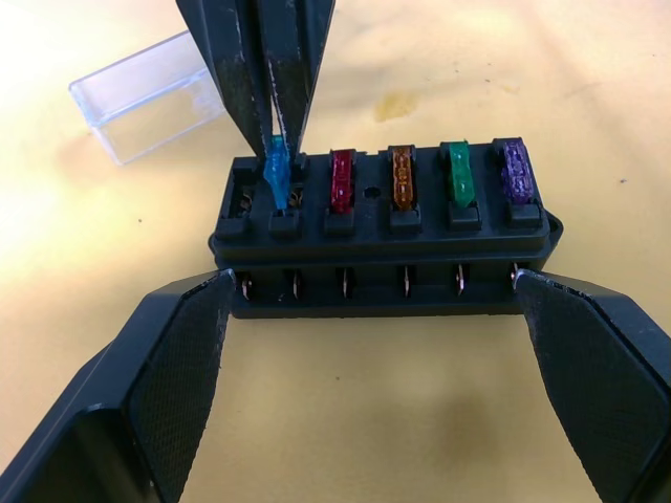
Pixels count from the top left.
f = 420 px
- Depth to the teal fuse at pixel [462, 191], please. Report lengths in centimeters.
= 11.8
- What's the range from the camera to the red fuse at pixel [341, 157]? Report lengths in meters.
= 0.131
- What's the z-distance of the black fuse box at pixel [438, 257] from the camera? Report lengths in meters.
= 0.120
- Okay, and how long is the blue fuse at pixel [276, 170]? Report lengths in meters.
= 0.022
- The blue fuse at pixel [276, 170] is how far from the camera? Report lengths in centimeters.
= 12.1
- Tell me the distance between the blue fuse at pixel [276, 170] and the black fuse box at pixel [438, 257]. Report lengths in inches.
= 2.1
